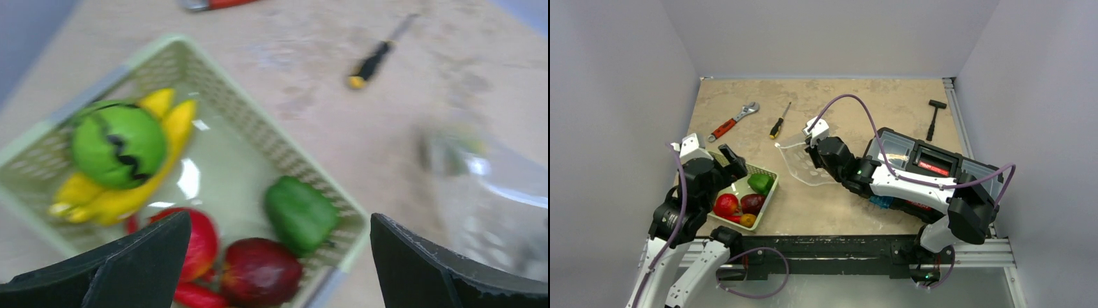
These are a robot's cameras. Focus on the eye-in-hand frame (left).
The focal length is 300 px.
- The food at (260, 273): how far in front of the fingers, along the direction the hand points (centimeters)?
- About 3.8 centimeters along the axis.
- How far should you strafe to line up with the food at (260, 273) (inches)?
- About 1.0 inches to the left, I think.
